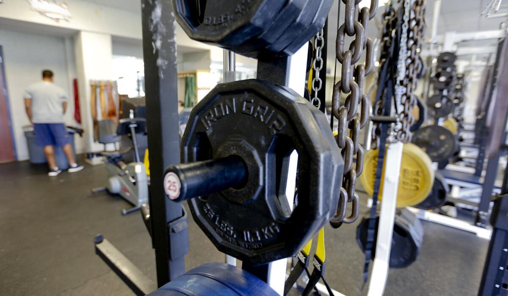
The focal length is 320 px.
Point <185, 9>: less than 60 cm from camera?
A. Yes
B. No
B

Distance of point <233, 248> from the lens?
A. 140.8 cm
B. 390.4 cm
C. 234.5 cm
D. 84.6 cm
D

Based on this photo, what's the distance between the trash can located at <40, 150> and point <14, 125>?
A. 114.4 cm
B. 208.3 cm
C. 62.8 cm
C

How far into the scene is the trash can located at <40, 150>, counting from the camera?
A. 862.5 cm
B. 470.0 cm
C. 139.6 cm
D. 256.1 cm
B

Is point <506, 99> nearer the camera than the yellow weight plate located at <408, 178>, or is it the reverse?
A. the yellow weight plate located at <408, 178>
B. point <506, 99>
B

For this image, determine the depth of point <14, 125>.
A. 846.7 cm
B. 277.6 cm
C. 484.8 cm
C

